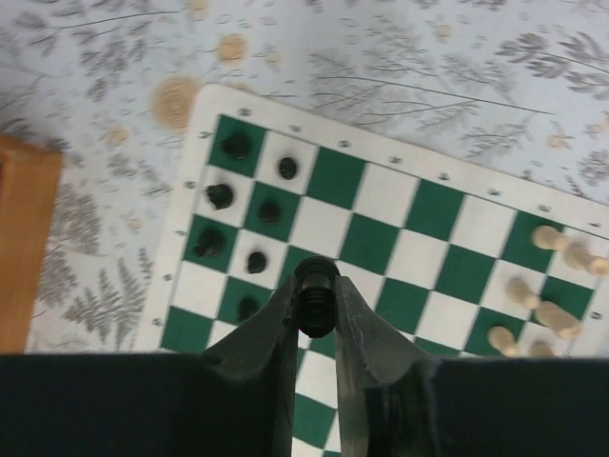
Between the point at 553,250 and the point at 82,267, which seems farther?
the point at 82,267

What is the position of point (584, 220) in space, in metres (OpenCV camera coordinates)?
(0.197, -0.006, 0.280)

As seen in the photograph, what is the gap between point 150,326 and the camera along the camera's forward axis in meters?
0.32

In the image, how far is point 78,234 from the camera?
12.62 inches

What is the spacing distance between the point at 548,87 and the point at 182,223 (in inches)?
10.82

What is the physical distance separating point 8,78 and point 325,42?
23.4cm

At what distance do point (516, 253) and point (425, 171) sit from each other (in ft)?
0.29

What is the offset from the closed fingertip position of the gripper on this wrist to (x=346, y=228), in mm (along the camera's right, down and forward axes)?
(26, -20, 148)

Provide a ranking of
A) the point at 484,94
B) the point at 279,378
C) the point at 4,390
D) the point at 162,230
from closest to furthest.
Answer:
the point at 4,390 → the point at 279,378 → the point at 484,94 → the point at 162,230

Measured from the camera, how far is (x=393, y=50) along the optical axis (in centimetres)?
27.9

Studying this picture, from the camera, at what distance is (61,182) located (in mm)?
316

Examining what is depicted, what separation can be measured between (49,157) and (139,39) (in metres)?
0.10

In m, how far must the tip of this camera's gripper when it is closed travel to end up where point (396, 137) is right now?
0.17

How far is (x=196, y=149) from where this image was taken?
30.1 centimetres

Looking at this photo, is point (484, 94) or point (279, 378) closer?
point (279, 378)

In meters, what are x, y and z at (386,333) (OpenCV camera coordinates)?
(0.018, 0.023, 0.090)

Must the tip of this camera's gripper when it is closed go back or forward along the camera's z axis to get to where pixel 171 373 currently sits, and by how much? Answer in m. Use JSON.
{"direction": "back", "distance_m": 0.116}

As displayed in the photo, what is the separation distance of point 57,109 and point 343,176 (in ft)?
0.71

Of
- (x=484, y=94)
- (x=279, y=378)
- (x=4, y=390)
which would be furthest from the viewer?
(x=484, y=94)

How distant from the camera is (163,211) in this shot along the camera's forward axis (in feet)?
1.02

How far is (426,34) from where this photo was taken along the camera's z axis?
0.902 feet

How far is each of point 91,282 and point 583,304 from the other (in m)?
0.37

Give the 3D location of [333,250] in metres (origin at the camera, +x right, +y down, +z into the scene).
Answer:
(0.021, 0.016, 0.300)

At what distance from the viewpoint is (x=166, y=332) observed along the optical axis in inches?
12.72

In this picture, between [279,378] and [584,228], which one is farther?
[584,228]

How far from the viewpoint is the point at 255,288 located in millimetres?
311

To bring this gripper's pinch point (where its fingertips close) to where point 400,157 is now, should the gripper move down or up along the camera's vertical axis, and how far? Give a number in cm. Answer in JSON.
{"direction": "up", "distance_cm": 7.0}
